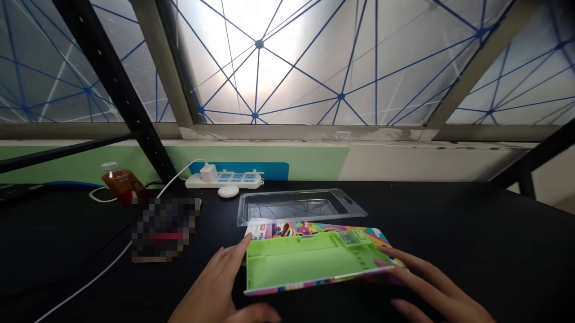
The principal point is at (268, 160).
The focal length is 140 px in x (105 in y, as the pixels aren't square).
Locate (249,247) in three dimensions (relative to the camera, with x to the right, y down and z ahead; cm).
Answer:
(-3.4, 21.0, 25.6)

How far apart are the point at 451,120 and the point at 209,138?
0.849 metres

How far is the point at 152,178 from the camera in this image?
21.10 inches

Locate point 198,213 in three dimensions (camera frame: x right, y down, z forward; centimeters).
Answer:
(-18.4, 18.5, 37.0)

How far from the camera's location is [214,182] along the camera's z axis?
0.447 m

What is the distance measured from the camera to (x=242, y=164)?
49.2cm

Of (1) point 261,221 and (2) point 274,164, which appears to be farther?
(2) point 274,164

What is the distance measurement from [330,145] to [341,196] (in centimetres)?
20.2

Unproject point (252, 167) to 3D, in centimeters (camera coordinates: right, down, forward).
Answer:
(-5.6, 3.2, 49.8)

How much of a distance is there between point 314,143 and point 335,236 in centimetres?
33.3

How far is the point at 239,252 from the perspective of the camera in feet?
0.680

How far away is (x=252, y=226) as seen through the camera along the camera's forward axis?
31.7 centimetres

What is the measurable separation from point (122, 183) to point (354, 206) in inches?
24.79

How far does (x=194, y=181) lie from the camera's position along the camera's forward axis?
44.8 cm

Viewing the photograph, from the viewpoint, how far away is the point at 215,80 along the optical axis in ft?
1.298

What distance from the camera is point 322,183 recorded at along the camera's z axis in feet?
1.738

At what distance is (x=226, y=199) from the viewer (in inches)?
16.44

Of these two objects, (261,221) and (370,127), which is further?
(370,127)

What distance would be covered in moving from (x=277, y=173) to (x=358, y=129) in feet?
1.120

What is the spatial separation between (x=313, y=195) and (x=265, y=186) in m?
0.154

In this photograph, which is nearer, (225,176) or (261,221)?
(261,221)
